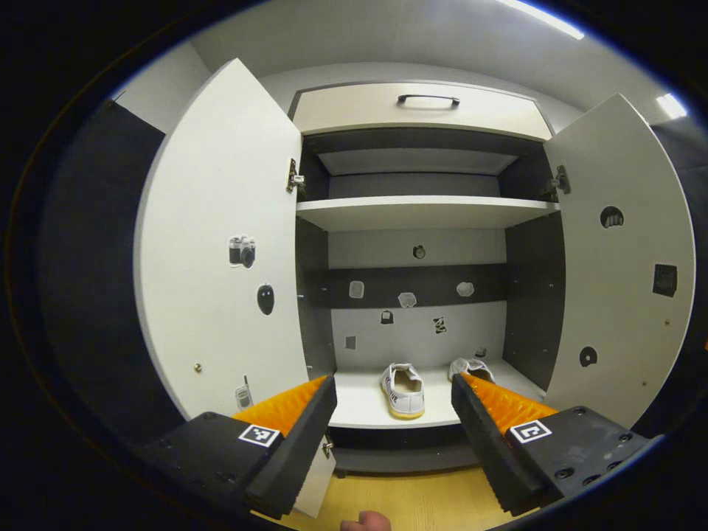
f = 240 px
How do the bottom shelf at (367, 405) and the drawer at (419, 109) compare, which is closer to the camera?
Answer:
The drawer is the nearer one.
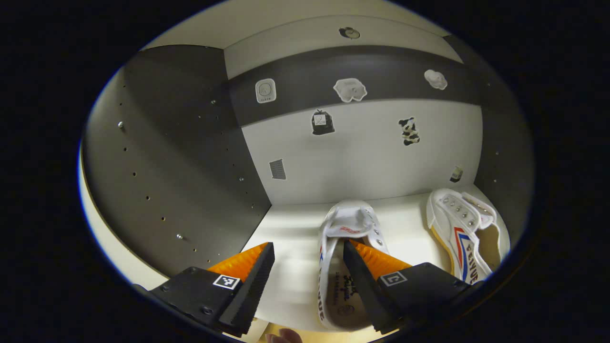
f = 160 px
How do the white cabinet shelf at (286, 228) and the dark side panel at (176, 171) compare, which is closer to the camera?
Answer:
The dark side panel is the nearer one.
